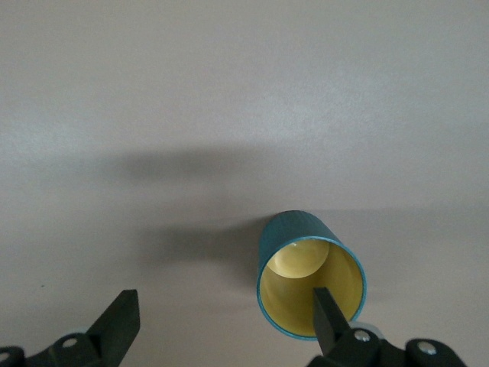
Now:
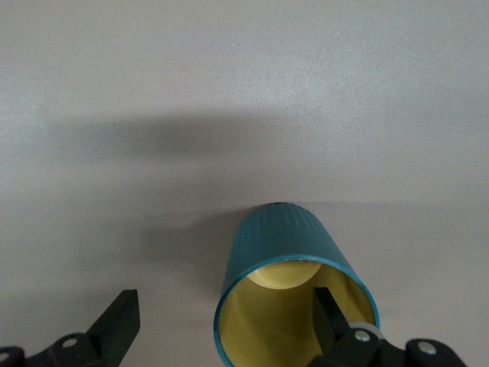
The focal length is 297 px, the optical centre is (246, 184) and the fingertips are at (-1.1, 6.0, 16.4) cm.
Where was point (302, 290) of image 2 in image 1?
[316, 277]
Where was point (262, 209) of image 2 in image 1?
[277, 216]
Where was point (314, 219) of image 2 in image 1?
[319, 222]
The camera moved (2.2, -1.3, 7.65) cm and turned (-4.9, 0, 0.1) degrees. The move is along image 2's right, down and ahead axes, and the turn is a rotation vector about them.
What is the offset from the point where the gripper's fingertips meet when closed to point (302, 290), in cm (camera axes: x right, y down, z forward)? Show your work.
Same point in image 1: (316, 277)
Lens distortion: small
With the camera's turn undone = (316, 277) rotated by (4.9, 0, -0.1) degrees = (315, 250)
Shift in y = 250 - 290 = -40 px
Pixels from centre = 250 - 184 = 66 px
Depth = (focal length * move down - pixels from centre * move ahead) / shift = (297 * (-1.3) - 66 * 7.65) / (-40) = (-386.1 - 504.9) / (-40) = -891 / (-40) = 22.3 cm
Right of the camera = (x - centre x) * depth / focal length = (302 - 246) * 22.3 / 297 = 4.2 cm
Down from the camera = (y - centre y) * depth / focal length = (290 - 184) * 22.3 / 297 = 8.0 cm
Offset = (right, down, depth) - fingertips = (4.2, 8.0, 22.3) - (-1.1, 6.0, 16.4) = (5.3, 2.0, 5.9) cm
Is that point where the fingertips would close? no
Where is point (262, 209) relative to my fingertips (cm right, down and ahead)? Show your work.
Same point in image 1: (277, 216)
Lens distortion: small
With the camera's turn undone = (277, 216) rotated by (4.9, 0, -0.1) degrees = (277, 190)
Shift in y = 190 - 209 = -19 px
Pixels from centre = 190 - 184 = 6 px
Depth = (focal length * move down - pixels from centre * move ahead) / shift = (297 * (-1.3) - 6 * 7.65) / (-19) = (-386.1 - 45.9) / (-19) = -432 / (-19) = 22.7 cm
Right of the camera = (x - centre x) * depth / focal length = (262 - 246) * 22.7 / 297 = 1.2 cm
Down from the camera = (y - centre y) * depth / focal length = (209 - 184) * 22.7 / 297 = 1.9 cm
Offset = (right, down, depth) - fingertips = (1.2, 1.9, 22.7) - (-1.1, 6.0, 16.4) = (2.3, -4.1, 6.3) cm
Is that point where the fingertips would close? no
